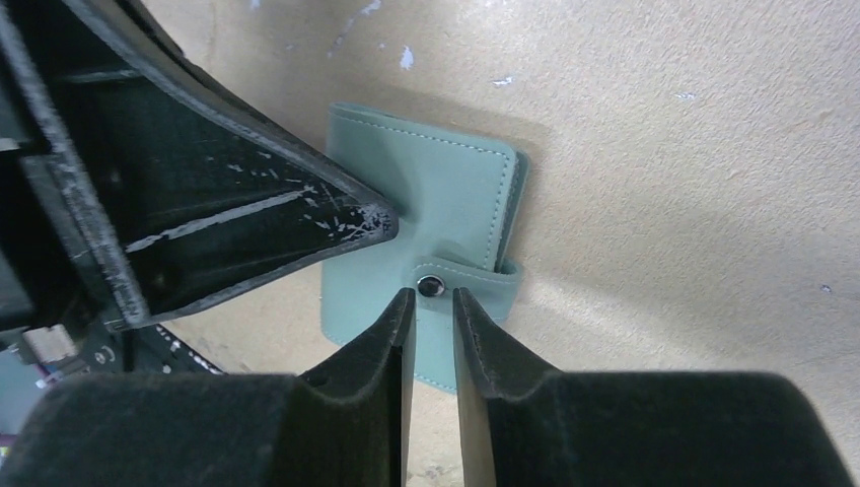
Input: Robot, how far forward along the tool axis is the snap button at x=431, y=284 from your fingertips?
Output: 1.2 cm.
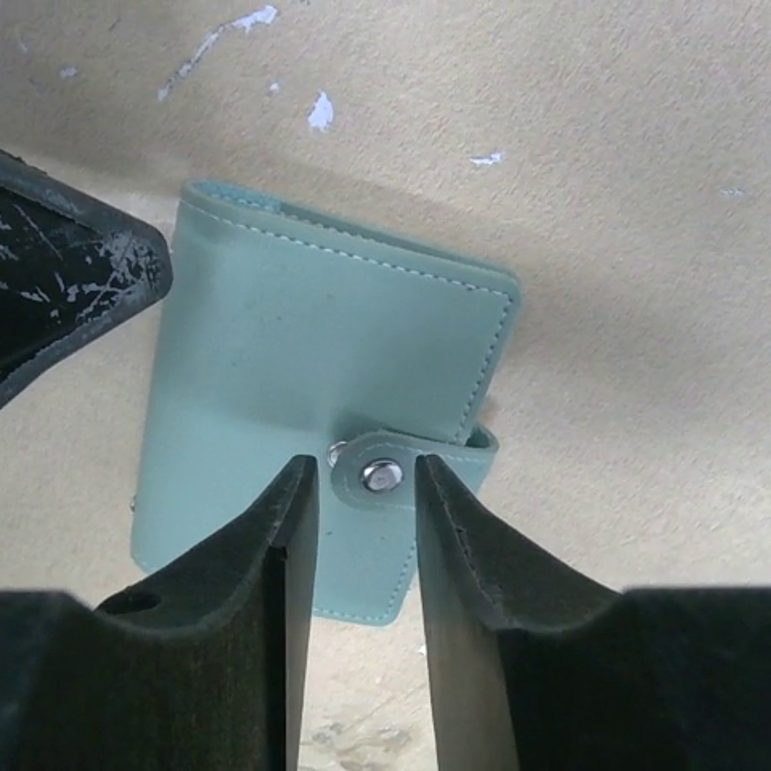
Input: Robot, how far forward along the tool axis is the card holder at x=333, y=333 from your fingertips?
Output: 2.3 cm.
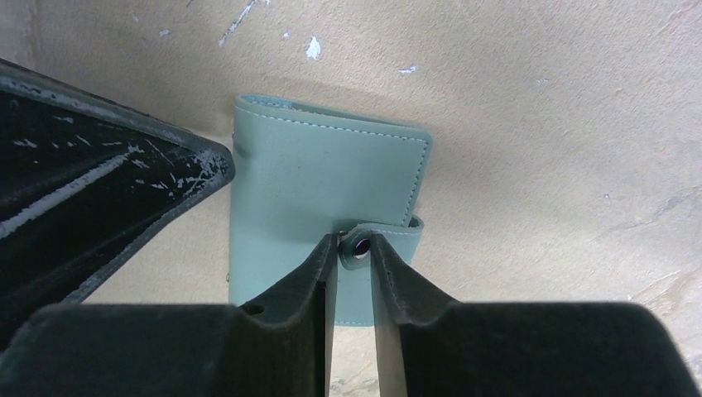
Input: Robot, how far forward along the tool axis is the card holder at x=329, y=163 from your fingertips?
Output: 1.5 cm.
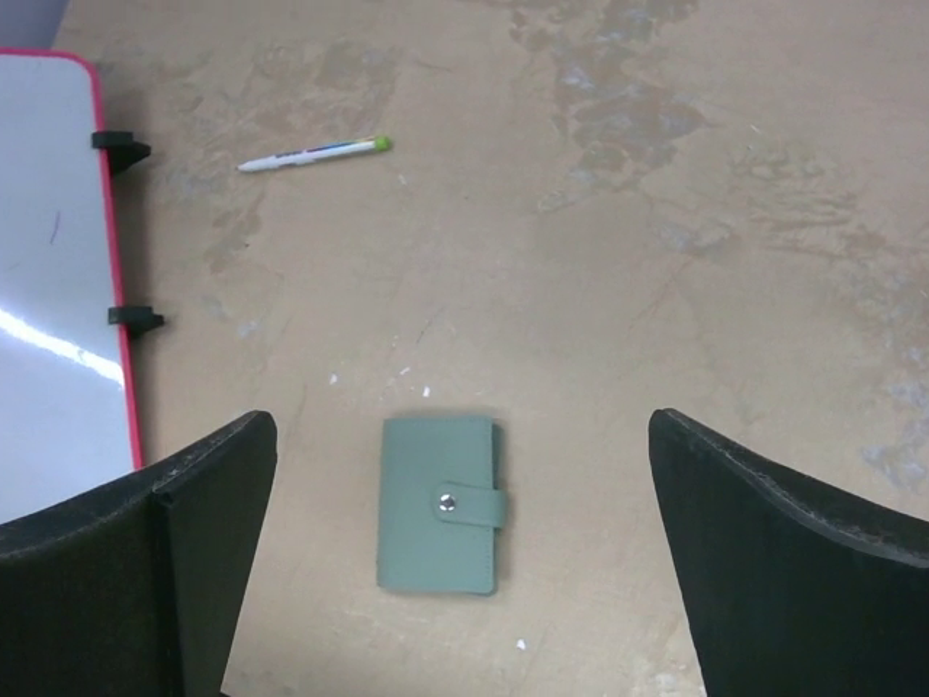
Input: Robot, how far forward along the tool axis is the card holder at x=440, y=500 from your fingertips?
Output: 9.0 cm.
